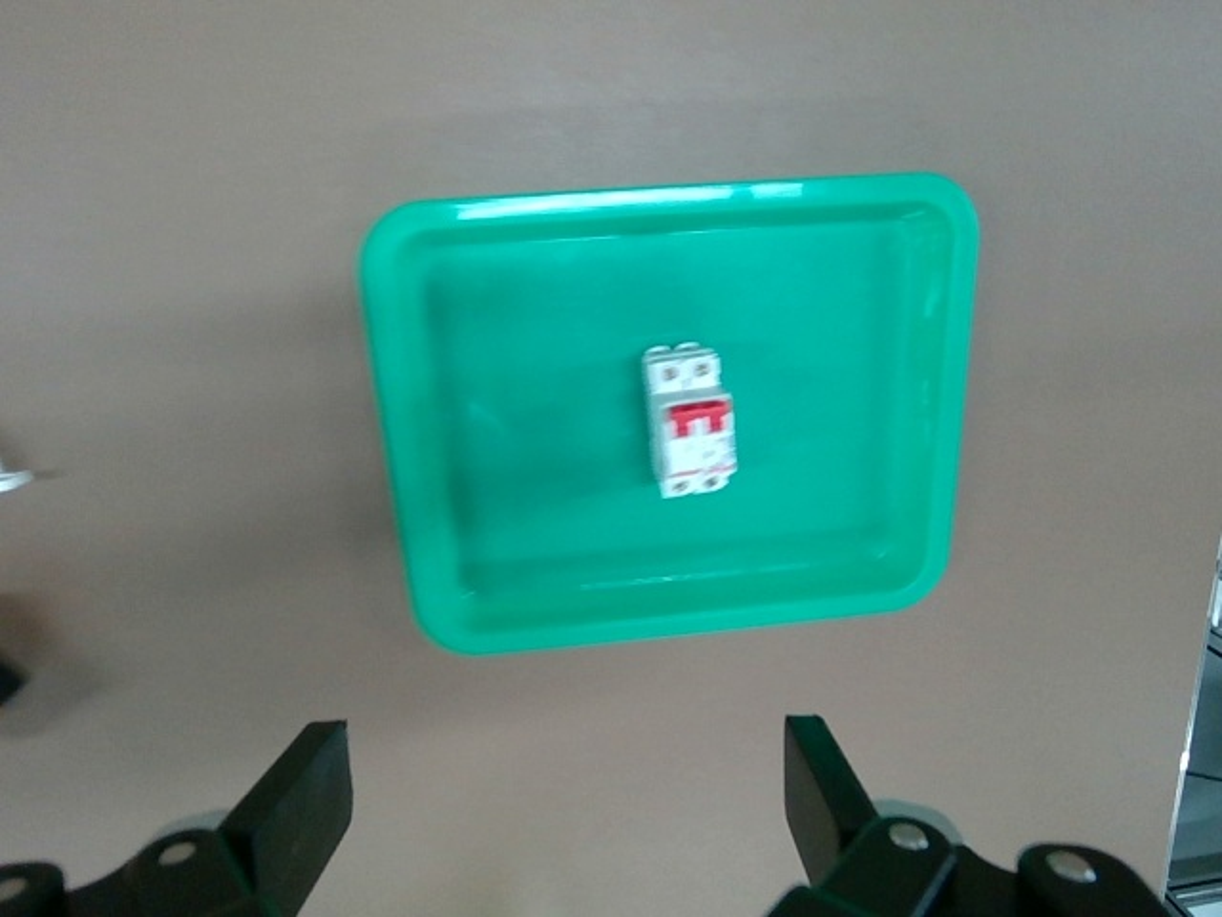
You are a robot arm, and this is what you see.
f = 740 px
| true width of the green tray at x=516, y=310 | 13.1 inches. |
| measured distance the breaker at x=690, y=405 to the green tray at x=516, y=310 | 4.6 inches. |
| the green tray at x=516, y=310 depth estimate | 16.4 inches. |
